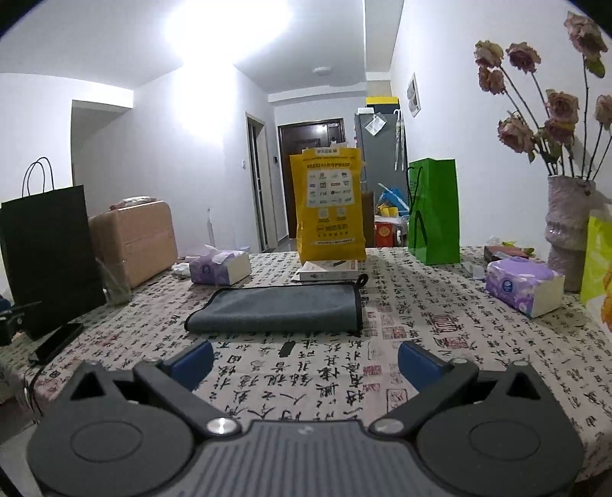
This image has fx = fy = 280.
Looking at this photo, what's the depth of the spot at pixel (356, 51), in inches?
It's 108.8 inches away.
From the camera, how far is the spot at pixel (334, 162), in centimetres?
I'd say 66.7 centimetres.
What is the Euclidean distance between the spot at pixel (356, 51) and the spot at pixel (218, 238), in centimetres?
It's about 297.1 centimetres.
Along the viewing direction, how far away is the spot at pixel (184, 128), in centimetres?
Looks like 280.7 centimetres.
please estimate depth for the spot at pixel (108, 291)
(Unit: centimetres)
60.9 centimetres, roughly.
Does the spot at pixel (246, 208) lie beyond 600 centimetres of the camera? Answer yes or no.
no
